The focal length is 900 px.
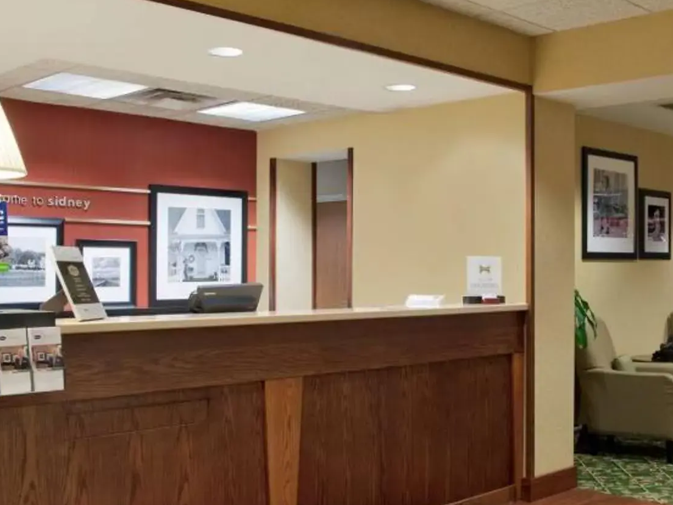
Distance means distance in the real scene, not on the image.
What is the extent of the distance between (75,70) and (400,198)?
221cm

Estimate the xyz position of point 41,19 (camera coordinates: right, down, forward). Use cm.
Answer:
(-130, -104, 423)

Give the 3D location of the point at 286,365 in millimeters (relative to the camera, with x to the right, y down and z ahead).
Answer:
(-216, 528, 4230)

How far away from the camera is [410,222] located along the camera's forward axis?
6.13 meters

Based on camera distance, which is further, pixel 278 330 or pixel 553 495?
pixel 553 495

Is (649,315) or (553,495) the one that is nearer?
(553,495)

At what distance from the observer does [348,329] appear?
4510mm

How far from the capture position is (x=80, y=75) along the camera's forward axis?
563 cm

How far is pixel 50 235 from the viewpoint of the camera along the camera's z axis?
6.69 meters

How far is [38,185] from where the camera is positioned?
21.8ft

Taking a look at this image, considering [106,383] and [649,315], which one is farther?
[649,315]

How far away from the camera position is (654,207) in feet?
26.6

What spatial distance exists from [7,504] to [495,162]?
133 inches

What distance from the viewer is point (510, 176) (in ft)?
17.8

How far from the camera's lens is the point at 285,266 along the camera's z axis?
7.80 meters

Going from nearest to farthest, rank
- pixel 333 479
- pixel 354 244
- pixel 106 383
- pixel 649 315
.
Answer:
pixel 106 383, pixel 333 479, pixel 354 244, pixel 649 315

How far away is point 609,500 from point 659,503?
296 mm

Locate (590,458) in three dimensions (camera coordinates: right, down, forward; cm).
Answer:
(188, 152, 643)

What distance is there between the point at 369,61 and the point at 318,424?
1914mm

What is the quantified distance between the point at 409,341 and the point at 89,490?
1.86 m

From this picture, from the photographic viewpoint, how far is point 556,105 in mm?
5513

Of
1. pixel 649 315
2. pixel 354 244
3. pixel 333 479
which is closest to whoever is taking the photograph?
pixel 333 479

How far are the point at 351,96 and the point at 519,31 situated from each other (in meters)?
1.18
